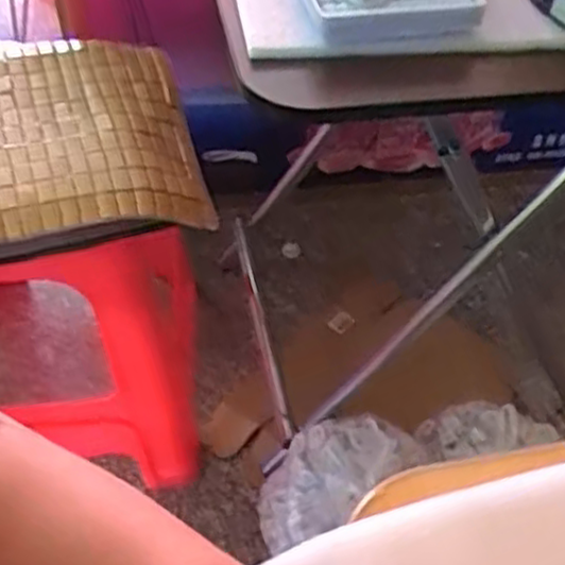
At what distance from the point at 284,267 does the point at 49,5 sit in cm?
98.3

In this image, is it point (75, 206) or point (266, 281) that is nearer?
point (75, 206)

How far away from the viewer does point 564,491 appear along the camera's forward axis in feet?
1.02

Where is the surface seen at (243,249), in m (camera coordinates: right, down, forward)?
(-0.064, -0.056, 1.355)

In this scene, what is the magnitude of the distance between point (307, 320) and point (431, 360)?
0.849 ft

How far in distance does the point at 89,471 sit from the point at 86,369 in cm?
100.4

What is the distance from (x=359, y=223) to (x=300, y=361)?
1.177 ft

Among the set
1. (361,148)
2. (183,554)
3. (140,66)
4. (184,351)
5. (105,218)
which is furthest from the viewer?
(361,148)

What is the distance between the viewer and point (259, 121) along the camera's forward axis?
4.402 ft

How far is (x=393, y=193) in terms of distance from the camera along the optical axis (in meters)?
1.51

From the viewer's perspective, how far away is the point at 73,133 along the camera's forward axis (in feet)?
2.85

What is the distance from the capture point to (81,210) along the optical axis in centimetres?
80.6

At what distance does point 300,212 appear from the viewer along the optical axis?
5.093ft

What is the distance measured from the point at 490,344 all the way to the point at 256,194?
1.626 feet

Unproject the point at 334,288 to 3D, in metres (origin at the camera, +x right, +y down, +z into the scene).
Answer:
(0.094, 0.011, 1.414)

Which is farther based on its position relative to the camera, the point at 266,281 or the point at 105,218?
the point at 266,281

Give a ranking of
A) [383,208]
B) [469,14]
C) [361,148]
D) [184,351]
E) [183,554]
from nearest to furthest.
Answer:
[183,554] → [469,14] → [184,351] → [361,148] → [383,208]

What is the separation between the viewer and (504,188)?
1.54m

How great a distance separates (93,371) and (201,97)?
0.47 meters

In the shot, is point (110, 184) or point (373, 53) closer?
point (373, 53)

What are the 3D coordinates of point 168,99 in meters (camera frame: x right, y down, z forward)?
(-0.128, -0.208, 0.929)

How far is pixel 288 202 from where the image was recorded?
5.012 feet

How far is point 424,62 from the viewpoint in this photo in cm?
61.3
